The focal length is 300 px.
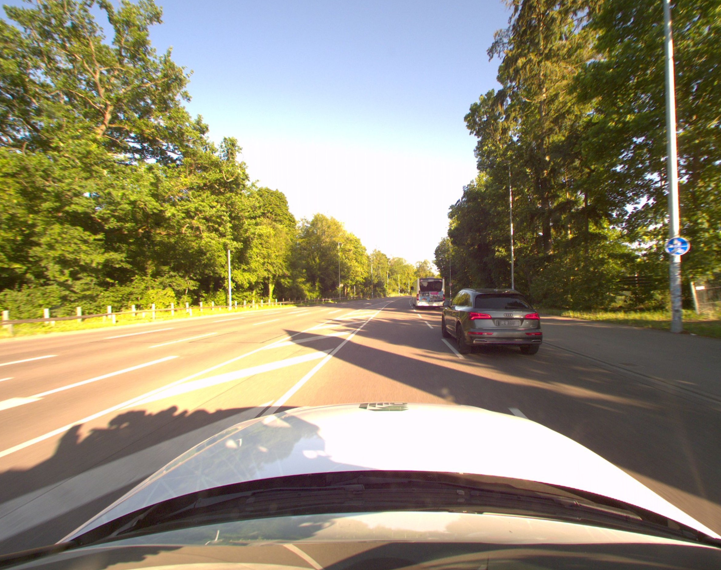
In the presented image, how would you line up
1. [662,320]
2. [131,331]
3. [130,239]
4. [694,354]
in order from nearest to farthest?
[694,354] → [662,320] → [131,331] → [130,239]

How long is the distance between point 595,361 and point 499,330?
241 centimetres

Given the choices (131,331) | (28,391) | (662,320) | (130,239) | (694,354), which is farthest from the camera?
(130,239)

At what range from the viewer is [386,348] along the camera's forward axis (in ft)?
27.0

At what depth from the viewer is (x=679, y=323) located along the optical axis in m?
9.89

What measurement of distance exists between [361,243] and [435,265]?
2082cm

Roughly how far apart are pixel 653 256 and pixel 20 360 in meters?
22.4

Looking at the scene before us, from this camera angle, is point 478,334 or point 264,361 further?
point 264,361

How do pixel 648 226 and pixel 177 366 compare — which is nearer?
pixel 177 366

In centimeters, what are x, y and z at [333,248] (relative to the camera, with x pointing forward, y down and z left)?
(5912, -715, 516)

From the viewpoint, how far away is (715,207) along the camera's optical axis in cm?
1201

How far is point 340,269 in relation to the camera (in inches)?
2657

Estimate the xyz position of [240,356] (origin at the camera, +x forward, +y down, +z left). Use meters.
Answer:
(7.50, 1.76, 2.94)

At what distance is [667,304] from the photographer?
1292 centimetres

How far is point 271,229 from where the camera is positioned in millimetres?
40343

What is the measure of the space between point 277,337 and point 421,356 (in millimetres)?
5702

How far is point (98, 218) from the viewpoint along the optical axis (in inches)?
786

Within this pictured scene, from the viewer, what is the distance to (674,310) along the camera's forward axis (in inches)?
500

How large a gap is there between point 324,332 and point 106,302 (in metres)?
18.3

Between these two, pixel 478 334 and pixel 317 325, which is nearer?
pixel 478 334

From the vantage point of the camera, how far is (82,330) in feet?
47.2

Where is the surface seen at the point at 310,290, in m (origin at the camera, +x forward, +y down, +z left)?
(54.21, 0.95, 8.93)

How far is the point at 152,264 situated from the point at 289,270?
14.4 meters
